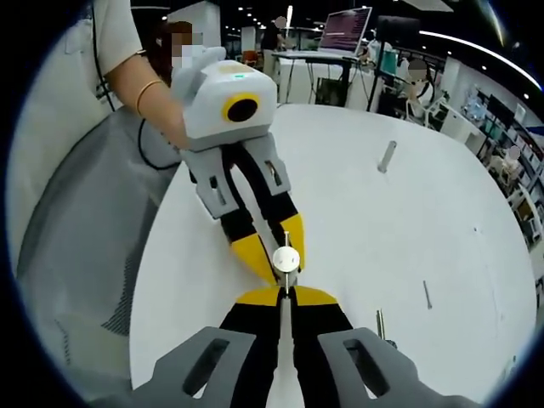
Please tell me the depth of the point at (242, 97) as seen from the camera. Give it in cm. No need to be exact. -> 10 cm
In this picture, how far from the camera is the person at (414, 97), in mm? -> 1266 mm
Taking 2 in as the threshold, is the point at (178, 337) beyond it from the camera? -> yep
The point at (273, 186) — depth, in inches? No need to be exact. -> 6 in
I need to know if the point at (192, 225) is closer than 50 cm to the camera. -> yep
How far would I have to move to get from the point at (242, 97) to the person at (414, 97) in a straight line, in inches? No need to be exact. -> 86 in
